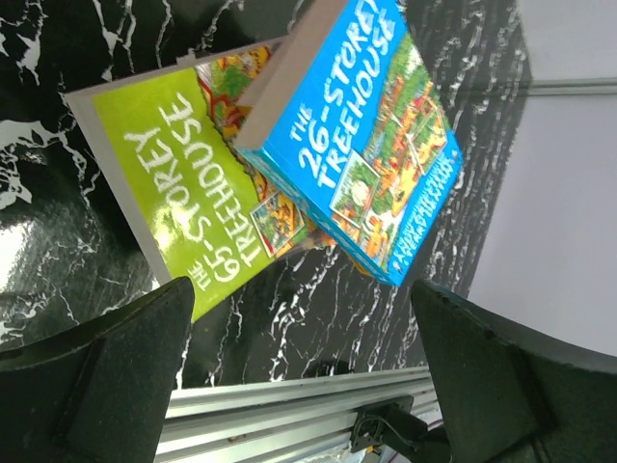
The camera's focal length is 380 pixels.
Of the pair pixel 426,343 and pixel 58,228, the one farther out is pixel 58,228.
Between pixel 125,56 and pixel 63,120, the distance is 5.3 cm.
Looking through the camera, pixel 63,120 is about 20.4 cm away.
